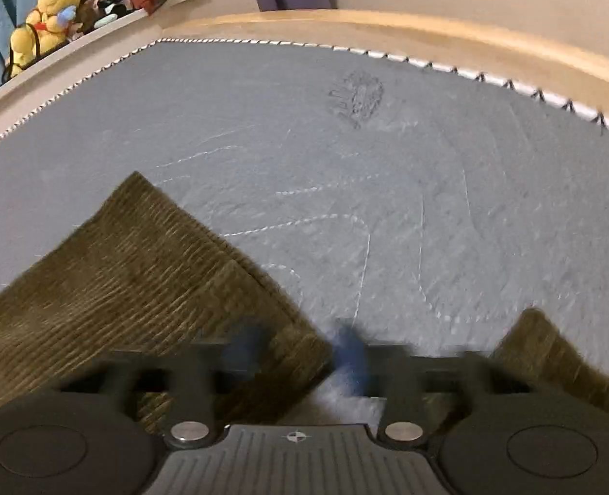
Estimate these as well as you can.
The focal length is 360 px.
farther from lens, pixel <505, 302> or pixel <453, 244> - pixel <453, 244>
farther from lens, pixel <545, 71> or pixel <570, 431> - pixel <545, 71>
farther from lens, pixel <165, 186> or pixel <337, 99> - pixel <337, 99>
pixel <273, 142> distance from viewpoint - 28.7cm
